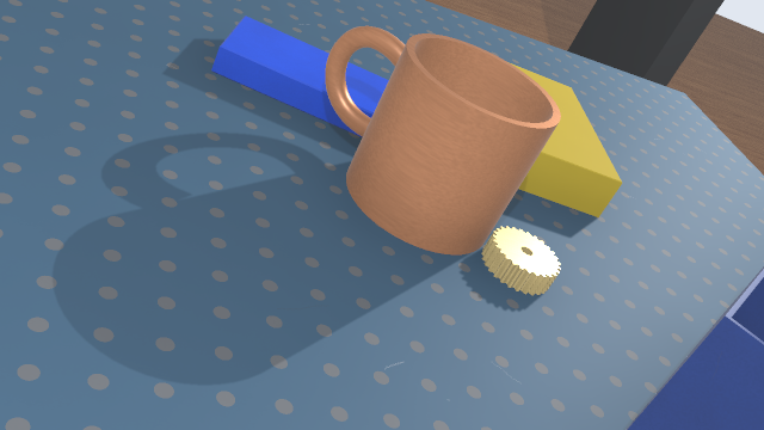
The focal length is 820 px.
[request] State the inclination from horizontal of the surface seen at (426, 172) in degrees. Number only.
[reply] 90
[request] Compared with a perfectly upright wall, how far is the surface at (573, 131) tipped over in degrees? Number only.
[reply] 90
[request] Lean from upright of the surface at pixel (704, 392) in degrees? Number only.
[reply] 0
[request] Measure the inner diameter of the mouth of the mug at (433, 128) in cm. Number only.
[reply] 6.7
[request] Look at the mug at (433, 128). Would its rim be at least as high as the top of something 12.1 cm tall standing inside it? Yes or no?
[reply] no
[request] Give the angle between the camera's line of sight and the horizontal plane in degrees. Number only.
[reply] 30
